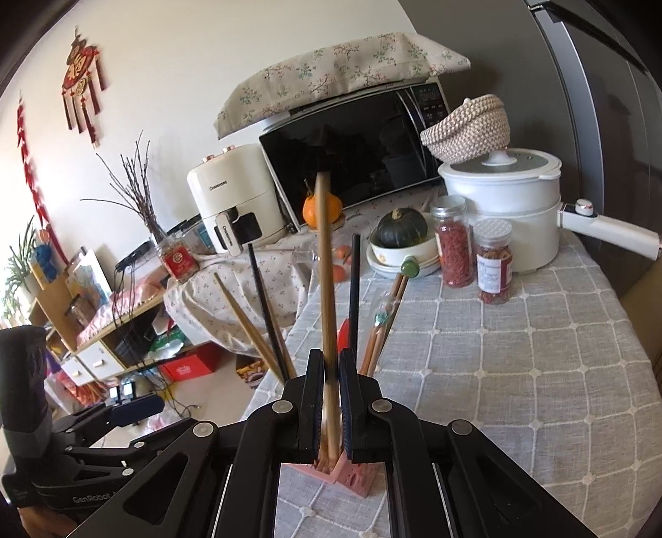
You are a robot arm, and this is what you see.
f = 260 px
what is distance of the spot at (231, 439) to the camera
Approx. 2.4 in.

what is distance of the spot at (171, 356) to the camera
Approx. 31.1 in.

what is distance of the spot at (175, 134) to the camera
Approx. 29.1 in.

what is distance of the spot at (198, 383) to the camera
Approx. 35.7 in.

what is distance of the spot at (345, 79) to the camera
Approx. 17.6 in.

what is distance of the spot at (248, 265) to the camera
Approx. 26.2 in.

